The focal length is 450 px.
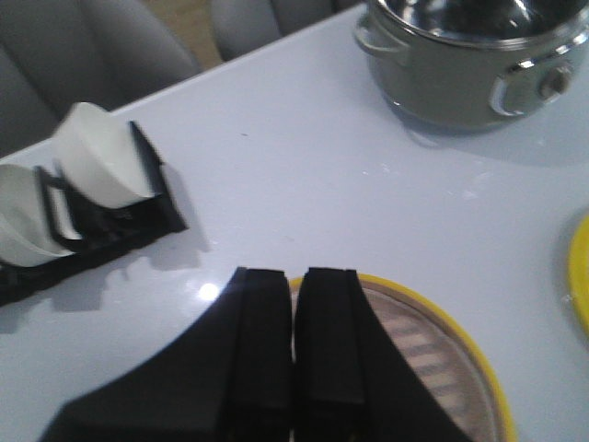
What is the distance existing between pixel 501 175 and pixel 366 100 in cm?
19.7

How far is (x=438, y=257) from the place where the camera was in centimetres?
49.0

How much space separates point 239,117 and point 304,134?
0.098 meters

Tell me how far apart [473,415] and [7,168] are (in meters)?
0.501

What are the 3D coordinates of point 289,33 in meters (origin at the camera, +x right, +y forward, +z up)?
(-0.010, 0.786, 0.289)

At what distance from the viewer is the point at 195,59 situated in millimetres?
688

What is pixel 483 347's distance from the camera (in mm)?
438

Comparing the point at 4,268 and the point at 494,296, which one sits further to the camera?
the point at 4,268

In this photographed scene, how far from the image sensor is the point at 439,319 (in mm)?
337

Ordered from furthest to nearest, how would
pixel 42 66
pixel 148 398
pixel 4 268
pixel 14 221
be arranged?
pixel 42 66
pixel 4 268
pixel 14 221
pixel 148 398

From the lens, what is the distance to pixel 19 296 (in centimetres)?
52.6

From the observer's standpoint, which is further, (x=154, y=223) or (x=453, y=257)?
(x=154, y=223)

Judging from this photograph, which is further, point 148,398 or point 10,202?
point 10,202

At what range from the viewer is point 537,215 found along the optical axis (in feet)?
1.641

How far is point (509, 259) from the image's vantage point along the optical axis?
1.572 ft

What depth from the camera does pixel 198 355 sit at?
0.252 ft

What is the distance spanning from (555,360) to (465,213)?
0.169m

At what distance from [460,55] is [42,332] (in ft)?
1.765

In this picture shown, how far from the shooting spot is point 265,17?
0.755m

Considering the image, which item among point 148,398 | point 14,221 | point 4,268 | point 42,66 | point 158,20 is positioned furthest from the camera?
point 42,66

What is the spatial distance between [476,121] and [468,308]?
0.219 metres

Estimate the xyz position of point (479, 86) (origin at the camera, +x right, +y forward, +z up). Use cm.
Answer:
(19.6, 48.6, 12.2)

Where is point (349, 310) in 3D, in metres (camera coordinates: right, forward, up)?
(0.012, 0.097, -0.024)
